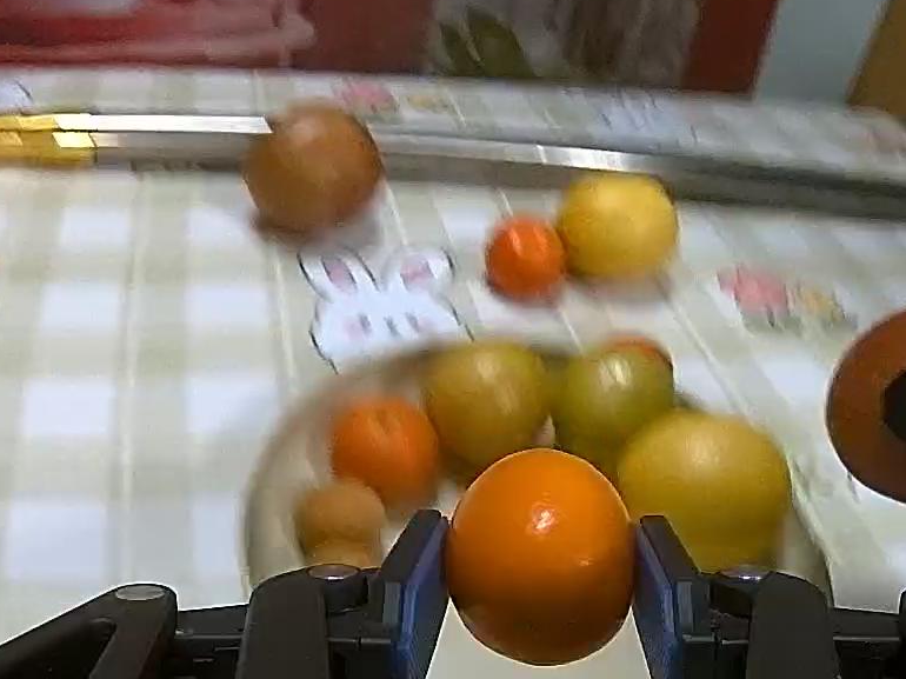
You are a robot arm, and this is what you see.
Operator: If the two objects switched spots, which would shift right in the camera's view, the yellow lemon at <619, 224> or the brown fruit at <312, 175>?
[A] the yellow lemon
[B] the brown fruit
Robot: B
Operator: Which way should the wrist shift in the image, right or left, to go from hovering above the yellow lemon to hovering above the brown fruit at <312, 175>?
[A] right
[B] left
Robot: B
